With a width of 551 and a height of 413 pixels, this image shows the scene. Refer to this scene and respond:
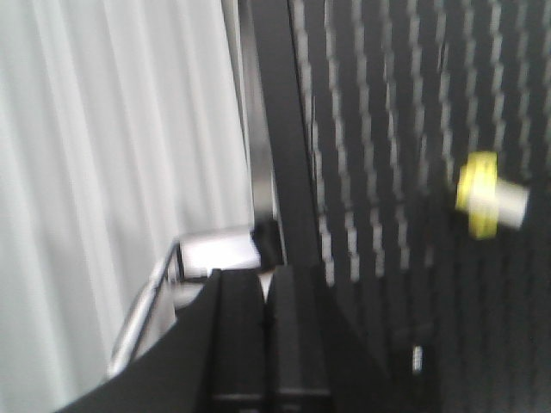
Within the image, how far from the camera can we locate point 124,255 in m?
0.980

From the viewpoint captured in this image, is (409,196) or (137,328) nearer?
(409,196)

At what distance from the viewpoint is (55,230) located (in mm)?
960

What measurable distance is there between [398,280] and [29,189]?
0.910 metres

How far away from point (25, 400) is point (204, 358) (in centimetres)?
118.0

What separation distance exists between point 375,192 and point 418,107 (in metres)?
0.054

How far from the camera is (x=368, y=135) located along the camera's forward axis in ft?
0.803

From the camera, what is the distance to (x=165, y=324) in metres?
0.488

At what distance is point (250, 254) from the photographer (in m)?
0.669

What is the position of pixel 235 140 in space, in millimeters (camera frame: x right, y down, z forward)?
(-70, -111, 962)

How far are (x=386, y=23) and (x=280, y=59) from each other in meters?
0.062

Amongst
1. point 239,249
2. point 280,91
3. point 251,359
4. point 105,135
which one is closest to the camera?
point 251,359

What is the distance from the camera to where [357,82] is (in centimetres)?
24.0

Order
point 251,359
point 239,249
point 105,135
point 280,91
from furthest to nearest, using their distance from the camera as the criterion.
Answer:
point 105,135, point 239,249, point 280,91, point 251,359

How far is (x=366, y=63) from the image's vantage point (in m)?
0.239

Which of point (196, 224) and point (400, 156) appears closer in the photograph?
point (400, 156)

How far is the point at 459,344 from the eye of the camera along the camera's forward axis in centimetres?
27.2

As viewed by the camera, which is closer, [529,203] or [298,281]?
[298,281]

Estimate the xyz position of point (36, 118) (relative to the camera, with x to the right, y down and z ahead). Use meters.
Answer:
(-0.501, -0.155, 0.927)

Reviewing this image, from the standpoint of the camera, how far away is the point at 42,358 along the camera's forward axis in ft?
3.252

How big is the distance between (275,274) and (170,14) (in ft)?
3.094

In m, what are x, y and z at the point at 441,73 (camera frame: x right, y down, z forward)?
(0.100, -0.066, 0.242)

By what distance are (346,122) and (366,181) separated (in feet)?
0.121
